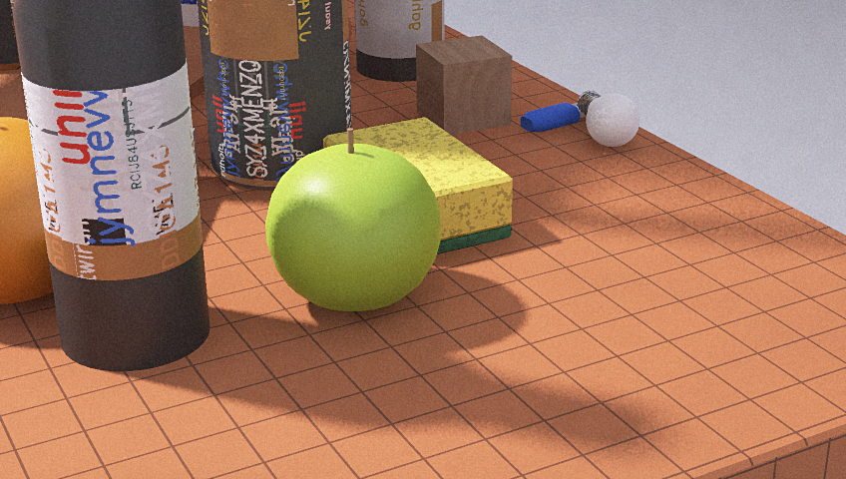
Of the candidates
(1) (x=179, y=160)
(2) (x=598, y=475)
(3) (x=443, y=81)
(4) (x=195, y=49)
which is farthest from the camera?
(4) (x=195, y=49)

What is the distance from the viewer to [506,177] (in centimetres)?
62.1

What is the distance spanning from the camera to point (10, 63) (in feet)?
2.708

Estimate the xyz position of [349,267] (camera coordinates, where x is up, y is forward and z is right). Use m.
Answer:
(-0.011, 0.536, -0.029)

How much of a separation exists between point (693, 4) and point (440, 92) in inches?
126.13

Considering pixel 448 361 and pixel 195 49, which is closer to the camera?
pixel 448 361

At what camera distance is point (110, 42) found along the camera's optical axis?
47.4cm

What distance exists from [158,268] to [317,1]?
0.189 m

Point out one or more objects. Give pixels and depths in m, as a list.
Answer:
- cube (464, 84): 0.744 m

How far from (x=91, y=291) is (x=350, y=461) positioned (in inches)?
4.84

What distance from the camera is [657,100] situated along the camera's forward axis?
3110 millimetres

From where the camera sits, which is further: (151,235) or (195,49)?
(195,49)

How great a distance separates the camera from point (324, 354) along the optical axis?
0.540 m

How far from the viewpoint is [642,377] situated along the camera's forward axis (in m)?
0.522

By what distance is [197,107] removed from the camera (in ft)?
2.618

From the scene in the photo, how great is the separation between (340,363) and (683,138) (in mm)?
2450

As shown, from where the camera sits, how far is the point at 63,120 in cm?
48.7

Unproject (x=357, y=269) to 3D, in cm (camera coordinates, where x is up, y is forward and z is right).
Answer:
(-1.2, 53.6, -2.6)
